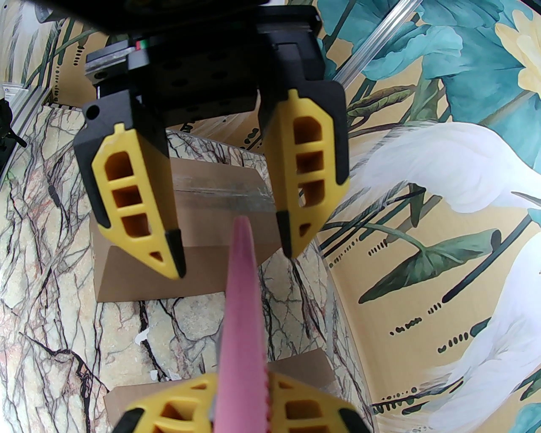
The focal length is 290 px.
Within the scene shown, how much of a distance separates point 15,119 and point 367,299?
88.2 cm

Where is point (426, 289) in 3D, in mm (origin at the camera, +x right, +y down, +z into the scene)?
(364, 140, 461)

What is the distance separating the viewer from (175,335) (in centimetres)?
38.2

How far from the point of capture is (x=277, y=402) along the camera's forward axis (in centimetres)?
6.5

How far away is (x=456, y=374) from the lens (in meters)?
0.348

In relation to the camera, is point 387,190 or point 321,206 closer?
point 321,206

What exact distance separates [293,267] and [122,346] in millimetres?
391

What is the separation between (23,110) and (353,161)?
31.91 inches

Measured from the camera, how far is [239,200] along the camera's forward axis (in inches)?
14.28

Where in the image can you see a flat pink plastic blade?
(243, 296)

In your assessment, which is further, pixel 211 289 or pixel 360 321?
pixel 360 321

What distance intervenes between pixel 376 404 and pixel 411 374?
0.118m

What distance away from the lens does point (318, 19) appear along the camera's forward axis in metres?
0.089

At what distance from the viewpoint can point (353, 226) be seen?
0.645m

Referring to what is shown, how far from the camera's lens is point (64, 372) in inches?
10.26

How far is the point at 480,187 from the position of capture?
38.2 centimetres

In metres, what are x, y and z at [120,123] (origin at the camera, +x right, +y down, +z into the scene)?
(-0.043, -0.034, 0.089)
